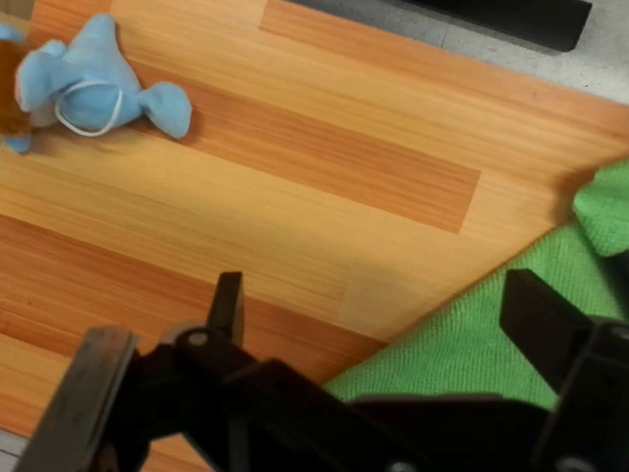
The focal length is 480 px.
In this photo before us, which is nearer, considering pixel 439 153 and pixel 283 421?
pixel 283 421

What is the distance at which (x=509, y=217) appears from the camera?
222mm

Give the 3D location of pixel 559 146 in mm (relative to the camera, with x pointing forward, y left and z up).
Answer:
(218, -109, 40)

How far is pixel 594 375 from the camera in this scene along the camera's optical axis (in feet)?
0.311

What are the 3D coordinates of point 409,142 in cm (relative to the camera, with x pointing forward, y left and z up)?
(22.2, -4.3, 4.3)

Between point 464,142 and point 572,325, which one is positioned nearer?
point 572,325

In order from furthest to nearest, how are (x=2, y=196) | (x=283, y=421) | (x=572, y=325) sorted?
1. (x=2, y=196)
2. (x=572, y=325)
3. (x=283, y=421)

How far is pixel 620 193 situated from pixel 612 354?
0.393 ft

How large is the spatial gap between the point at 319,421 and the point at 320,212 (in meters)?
0.153

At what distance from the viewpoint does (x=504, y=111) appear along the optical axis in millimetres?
218

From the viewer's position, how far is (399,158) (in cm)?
22.3

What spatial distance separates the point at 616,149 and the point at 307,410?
201mm

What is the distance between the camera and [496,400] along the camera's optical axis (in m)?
0.097

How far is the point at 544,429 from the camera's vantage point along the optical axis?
7.8 cm

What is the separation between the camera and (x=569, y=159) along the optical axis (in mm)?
218

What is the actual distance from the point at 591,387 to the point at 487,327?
0.426ft

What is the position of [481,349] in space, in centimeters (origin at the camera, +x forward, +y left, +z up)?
(21.8, -7.5, -5.1)

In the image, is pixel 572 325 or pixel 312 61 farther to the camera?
pixel 312 61

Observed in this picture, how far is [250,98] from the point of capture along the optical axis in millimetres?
223

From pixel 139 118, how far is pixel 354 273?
12.6cm

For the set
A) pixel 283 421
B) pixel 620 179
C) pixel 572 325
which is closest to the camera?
pixel 283 421

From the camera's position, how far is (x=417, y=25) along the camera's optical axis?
30.47 inches
